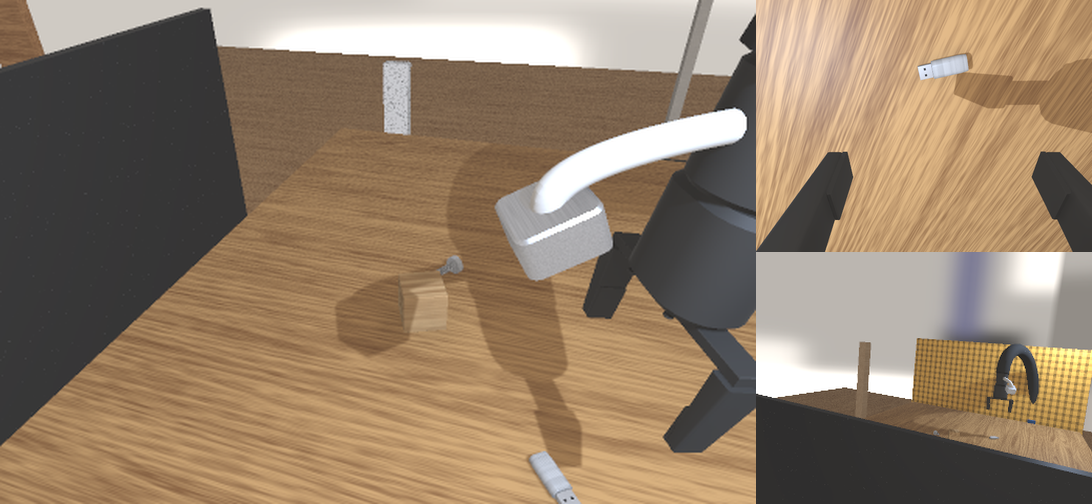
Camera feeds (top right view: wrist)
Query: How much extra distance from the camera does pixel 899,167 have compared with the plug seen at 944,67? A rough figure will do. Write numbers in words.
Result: five centimetres
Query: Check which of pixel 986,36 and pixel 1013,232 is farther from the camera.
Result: pixel 1013,232
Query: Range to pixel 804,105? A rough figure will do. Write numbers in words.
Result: twenty-three centimetres
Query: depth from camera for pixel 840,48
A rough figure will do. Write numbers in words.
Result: twenty-one centimetres
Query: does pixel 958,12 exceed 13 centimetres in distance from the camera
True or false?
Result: true
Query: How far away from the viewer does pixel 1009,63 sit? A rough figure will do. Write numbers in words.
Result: twenty-two centimetres
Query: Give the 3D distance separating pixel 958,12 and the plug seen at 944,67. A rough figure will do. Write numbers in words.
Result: five centimetres
